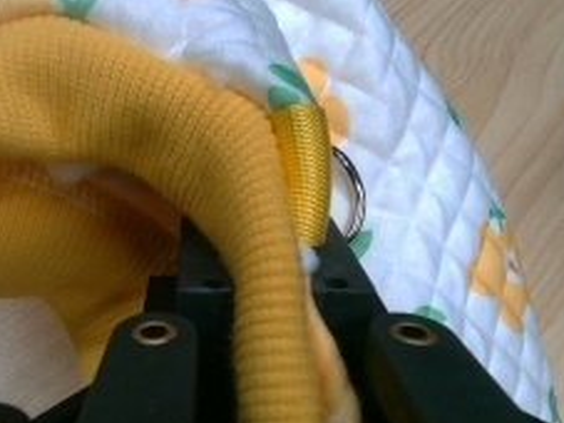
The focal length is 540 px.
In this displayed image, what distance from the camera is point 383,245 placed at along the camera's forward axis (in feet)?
0.392

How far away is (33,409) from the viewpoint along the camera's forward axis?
151 millimetres

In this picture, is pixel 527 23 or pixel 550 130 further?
pixel 527 23

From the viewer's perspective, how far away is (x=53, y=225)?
0.096 metres

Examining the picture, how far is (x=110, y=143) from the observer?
0.274 feet

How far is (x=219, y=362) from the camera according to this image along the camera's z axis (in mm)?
78

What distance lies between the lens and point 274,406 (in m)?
0.067

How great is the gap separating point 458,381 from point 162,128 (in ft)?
0.174

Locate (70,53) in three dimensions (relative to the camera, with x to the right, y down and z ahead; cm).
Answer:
(-3.2, -2.4, 7.9)

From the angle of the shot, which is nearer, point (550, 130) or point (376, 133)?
point (376, 133)

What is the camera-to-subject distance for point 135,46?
0.270 ft

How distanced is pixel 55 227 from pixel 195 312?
0.124 feet

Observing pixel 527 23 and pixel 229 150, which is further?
pixel 527 23

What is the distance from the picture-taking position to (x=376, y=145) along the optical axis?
0.414 ft

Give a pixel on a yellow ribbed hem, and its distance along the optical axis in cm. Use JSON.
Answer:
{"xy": [80, 93], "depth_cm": 8.0}

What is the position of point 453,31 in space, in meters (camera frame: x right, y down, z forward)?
(0.082, -0.088, 0.278)

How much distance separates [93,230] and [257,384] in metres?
0.050

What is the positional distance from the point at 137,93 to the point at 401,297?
69mm
